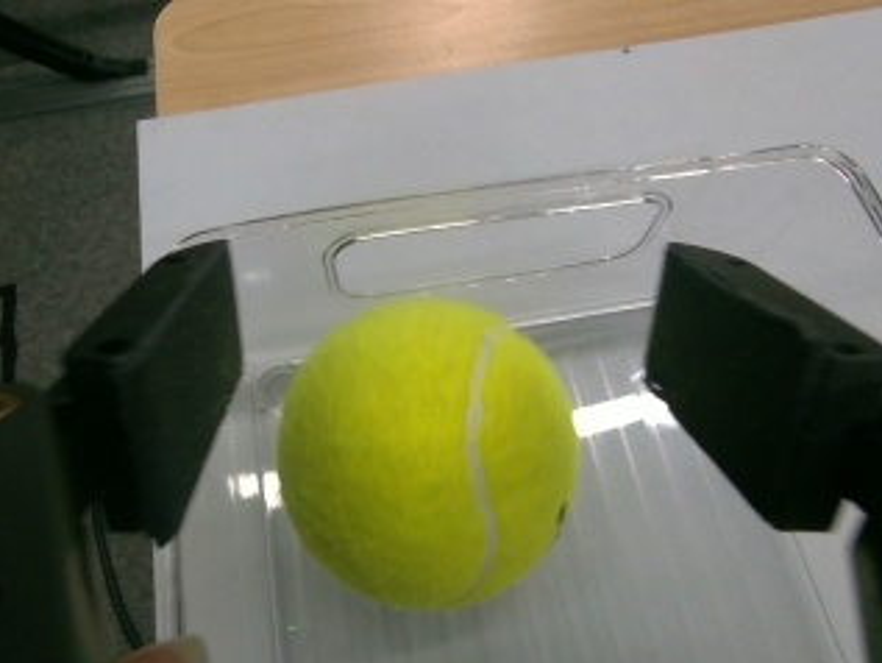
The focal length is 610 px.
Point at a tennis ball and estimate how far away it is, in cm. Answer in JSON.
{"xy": [429, 441], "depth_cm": 10.9}
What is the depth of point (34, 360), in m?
0.920
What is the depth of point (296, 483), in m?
0.121
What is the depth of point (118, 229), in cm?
100.9
